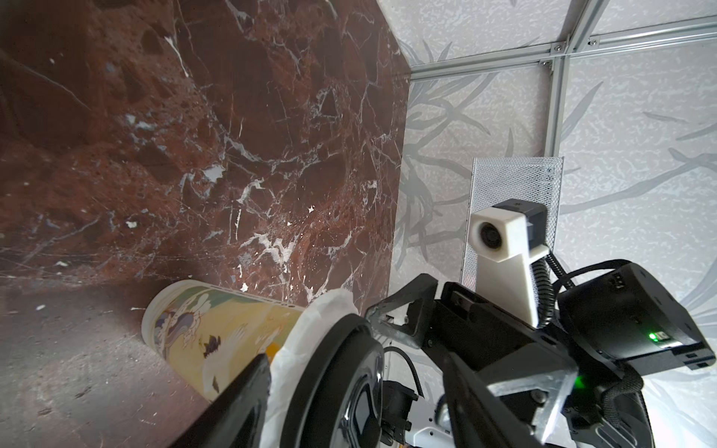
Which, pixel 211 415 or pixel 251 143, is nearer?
pixel 211 415

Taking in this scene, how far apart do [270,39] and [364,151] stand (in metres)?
0.266

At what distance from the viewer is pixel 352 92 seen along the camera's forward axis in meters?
0.455

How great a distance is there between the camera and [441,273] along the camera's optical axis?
76.6 cm

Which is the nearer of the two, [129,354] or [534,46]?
[129,354]

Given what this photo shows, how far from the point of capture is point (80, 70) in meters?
0.160

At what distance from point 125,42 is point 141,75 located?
20 millimetres

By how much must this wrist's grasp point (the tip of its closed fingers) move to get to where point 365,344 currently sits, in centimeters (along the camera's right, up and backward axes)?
(0.5, -1.5, -4.8)

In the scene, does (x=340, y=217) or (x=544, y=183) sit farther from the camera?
(x=544, y=183)

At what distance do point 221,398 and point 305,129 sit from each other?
1.087 feet

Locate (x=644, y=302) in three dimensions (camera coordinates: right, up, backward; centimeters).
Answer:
(19.7, -5.0, -17.1)

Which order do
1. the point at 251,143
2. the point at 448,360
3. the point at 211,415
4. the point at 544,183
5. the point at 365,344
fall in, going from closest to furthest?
the point at 211,415
the point at 448,360
the point at 365,344
the point at 251,143
the point at 544,183

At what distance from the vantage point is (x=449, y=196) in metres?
0.753

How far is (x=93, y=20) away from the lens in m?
0.163

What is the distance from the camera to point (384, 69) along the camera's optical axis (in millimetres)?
567

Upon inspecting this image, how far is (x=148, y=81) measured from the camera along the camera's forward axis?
0.191m

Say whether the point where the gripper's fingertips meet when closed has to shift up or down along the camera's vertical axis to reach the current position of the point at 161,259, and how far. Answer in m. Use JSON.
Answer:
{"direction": "up", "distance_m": 0.022}

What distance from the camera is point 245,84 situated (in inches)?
10.39

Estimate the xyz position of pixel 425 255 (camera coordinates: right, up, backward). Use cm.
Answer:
(21.7, -9.6, -78.6)

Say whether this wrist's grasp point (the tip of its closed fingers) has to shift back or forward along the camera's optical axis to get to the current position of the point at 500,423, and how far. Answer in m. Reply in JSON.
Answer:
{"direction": "back", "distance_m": 0.034}

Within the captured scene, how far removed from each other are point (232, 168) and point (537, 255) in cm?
28.1

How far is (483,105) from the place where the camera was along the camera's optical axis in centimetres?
71.1

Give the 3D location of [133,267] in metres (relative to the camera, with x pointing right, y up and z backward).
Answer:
(-0.173, -0.032, -0.195)

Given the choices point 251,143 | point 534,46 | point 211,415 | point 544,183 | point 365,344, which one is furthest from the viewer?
point 534,46

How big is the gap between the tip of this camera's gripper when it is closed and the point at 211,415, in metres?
0.048

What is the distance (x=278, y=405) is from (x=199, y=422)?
2.38 inches

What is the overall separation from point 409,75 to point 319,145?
1.588 ft
